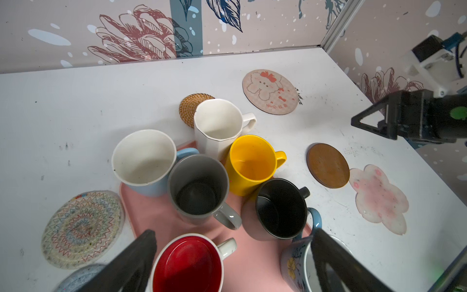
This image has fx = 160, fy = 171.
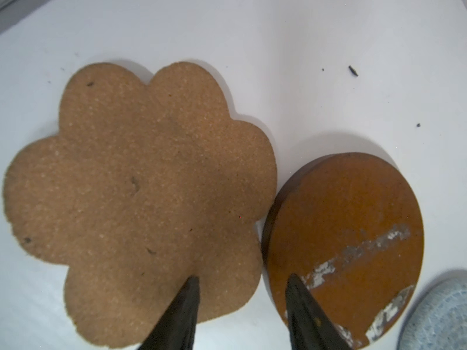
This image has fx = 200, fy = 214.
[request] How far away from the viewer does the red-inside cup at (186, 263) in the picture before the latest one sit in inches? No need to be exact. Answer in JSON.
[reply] {"value_in": 10}
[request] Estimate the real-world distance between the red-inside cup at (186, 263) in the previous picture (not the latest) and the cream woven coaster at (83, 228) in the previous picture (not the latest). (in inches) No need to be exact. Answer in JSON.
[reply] {"value_in": 7}
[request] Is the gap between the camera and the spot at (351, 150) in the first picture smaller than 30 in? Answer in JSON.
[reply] {"value": true}
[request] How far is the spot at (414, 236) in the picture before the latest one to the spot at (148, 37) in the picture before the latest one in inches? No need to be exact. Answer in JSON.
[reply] {"value_in": 32}
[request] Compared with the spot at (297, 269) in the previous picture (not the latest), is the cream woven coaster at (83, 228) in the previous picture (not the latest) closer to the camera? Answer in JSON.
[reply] {"value": false}
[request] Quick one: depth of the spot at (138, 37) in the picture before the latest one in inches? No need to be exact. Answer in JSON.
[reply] {"value_in": 18}
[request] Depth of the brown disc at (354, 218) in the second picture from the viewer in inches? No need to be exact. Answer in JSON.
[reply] {"value_in": 4}
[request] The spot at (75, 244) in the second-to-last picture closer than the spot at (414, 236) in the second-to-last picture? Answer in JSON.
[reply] {"value": true}
